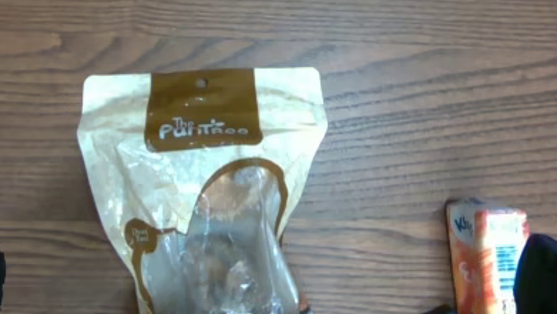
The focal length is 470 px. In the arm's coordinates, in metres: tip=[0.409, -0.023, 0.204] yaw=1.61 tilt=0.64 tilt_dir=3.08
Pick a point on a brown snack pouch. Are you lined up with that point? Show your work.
Brown snack pouch: pixel (198, 140)
Spot straight below the gripper: (219, 210)
Offset right in the picture: about -0.013 m
Offset up in the picture: about 0.040 m
Picture right, in the arm's axes = (cos(yaw), sin(yaw)) = (cos(1.61), sin(1.61)) = (-0.039, 0.999)
Picture up, in the arm's axes = (-sin(yaw), cos(yaw)) = (-0.999, -0.039)
Move = offset right * picture right + offset up * picture up = -0.013 * (-0.039, 0.999) + 0.040 * (-0.999, -0.039) = (-0.039, -0.015) m
Target = tip + move = (0.409, -0.023) + (-0.039, -0.015) = (0.370, -0.038) m
Distance to move = sqrt((-0.039)^2 + (-0.015)^2) = 0.042 m
Lined up (within 0.02 m)? 0.042 >= 0.02, so no
